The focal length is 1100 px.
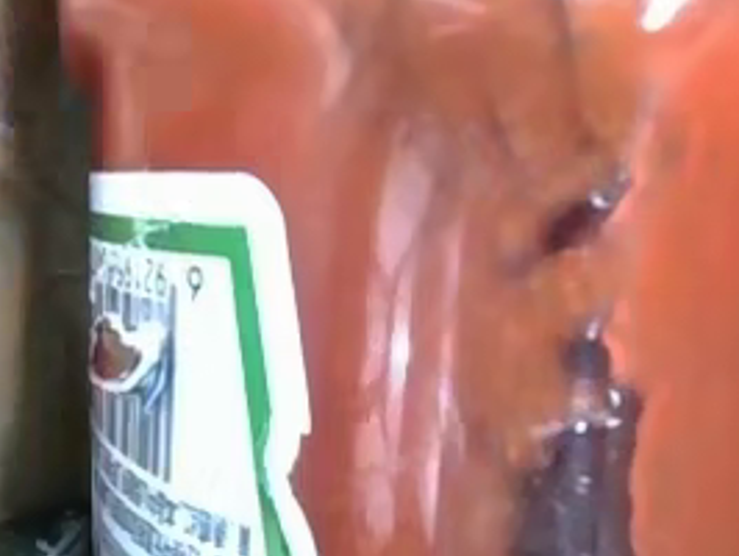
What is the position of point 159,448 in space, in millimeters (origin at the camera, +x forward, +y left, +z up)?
(67, 13, -11)

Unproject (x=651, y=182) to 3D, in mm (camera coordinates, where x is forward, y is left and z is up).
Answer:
(61, -15, 5)

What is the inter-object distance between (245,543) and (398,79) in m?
0.028

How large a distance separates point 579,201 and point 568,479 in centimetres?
1.5

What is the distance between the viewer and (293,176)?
0.204ft

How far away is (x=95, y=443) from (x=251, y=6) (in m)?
0.030

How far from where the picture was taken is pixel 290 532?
0.205 ft

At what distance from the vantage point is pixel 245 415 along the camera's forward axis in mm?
63

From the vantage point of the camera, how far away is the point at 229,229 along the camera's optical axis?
0.208 feet

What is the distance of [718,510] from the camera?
6.4cm

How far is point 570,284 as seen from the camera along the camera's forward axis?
0.061m

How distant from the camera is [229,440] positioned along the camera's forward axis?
64 mm

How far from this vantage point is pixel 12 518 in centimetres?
8.0

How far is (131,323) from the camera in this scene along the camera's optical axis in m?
0.068

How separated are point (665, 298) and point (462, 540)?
1.7 centimetres

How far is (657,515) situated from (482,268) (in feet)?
0.056

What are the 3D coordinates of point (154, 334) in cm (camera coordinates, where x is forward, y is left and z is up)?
(6.7, 1.3, -0.3)
